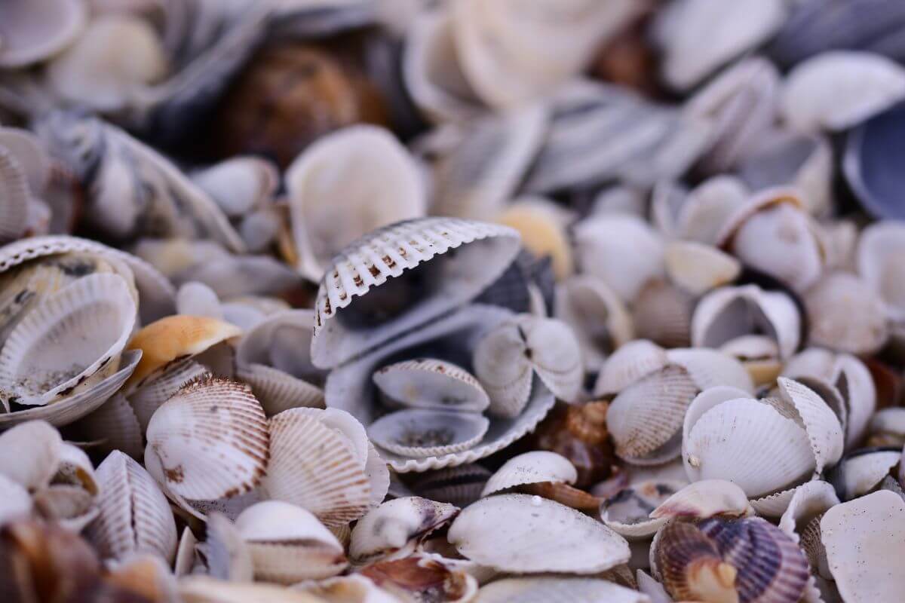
I'd like to know which is nearer the camera: the small shell at (534, 536) or the large shell at (403, 281).
The small shell
So how far away from us is the ribbed shell at (210, 440) in this picture? (in centimetres) Roughly is fine. Write numbers in words.
Sixteen centimetres
i need the depth for the point at (397, 431)
(in centimetres) Roughly is fine. Write numbers in words.
Eighteen centimetres
Estimate depth: the point at (38, 164). (in centimetres) Roughly is fine. Write numbers in words.
Twenty centimetres
What's the camera's distance to the point at (778, 270)? (in centimetres) Roughly is fine. Write numbers in words.
Twenty-one centimetres
Distance, the large shell at (403, 281) to the point at (778, 493)? (in centimetres) Roughly is fine. Write numbers in words.
Seven centimetres
In this picture, how far from the camera is the point at (778, 493)? (in centimetres) Roughly is fine. Write numbers in words.
Seventeen centimetres
